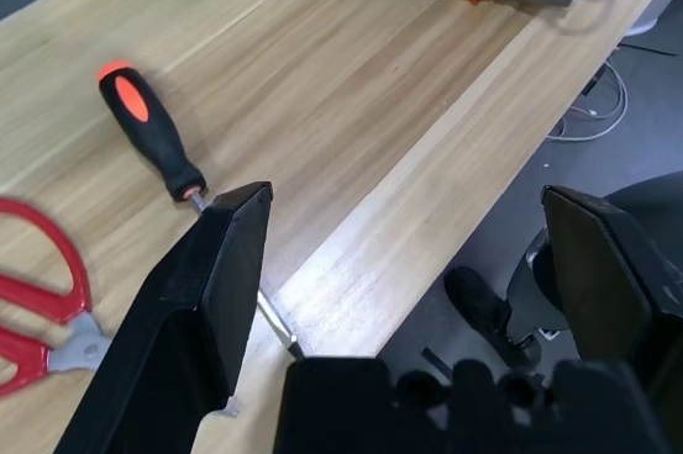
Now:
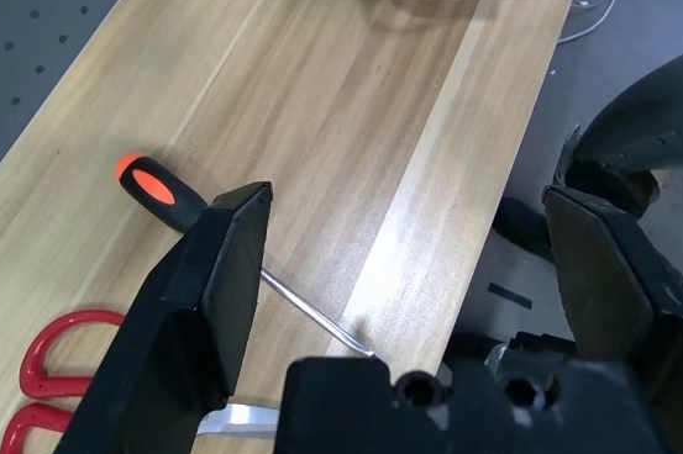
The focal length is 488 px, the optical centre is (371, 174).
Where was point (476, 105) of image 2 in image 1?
[477, 134]
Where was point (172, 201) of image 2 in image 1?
[145, 119]
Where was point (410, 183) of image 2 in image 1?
[390, 185]
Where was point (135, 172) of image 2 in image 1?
[118, 79]
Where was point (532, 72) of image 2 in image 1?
[541, 122]
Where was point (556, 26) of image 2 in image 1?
[575, 89]
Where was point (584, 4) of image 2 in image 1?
[593, 113]
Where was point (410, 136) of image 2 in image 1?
[405, 141]
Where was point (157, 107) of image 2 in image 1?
[164, 34]
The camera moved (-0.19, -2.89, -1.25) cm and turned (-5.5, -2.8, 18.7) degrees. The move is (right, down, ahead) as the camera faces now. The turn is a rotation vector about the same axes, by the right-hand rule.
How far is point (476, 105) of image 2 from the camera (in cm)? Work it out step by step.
Match in image 1: (477, 134)
Lens distortion: small
Without the rotation = (477, 134) rotated by (5.5, 2.8, -18.7) degrees = (477, 50)
Parallax in y = 50 − 105 = -55 px
Pixels from centre = 50 − 174 = -124 px
Depth = (focal length × move down − pixels from centre × move ahead) ÷ parallax = (488 × (-2.89) − (-124) × (-1.25)) ÷ (-55) = (-1410.32 − 155) ÷ (-55) = -1565.32 ÷ (-55) = 28.5 cm
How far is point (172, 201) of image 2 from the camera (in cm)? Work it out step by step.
Match in image 1: (145, 119)
Lens distortion: small
Without the rotation = (145, 119) rotated by (5.5, 2.8, -18.7) degrees = (158, 145)
Parallax in y = 145 − 201 = -56 px
Pixels from centre = 145 − 174 = -29 px
Depth = (focal length × move down − pixels from centre × move ahead) ÷ parallax = (488 × (-2.89) − (-29) × (-1.25)) ÷ (-56) = (-1410.32 − 36.25) ÷ (-56) = -1446.57 ÷ (-56) = 25.8 cm
